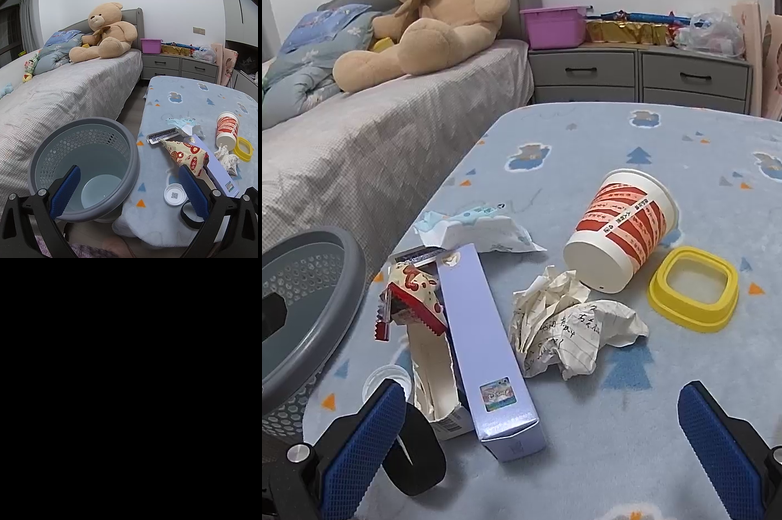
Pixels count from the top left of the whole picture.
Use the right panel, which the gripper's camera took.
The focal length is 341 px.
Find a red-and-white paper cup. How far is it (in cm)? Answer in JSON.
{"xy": [623, 230], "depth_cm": 22.8}
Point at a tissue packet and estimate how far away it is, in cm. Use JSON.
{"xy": [482, 233], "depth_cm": 26.2}
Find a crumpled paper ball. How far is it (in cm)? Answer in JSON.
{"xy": [570, 327], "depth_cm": 19.7}
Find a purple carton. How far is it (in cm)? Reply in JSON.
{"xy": [487, 338], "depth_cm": 19.0}
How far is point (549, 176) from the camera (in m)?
0.39
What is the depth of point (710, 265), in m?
0.25
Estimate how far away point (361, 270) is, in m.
0.29
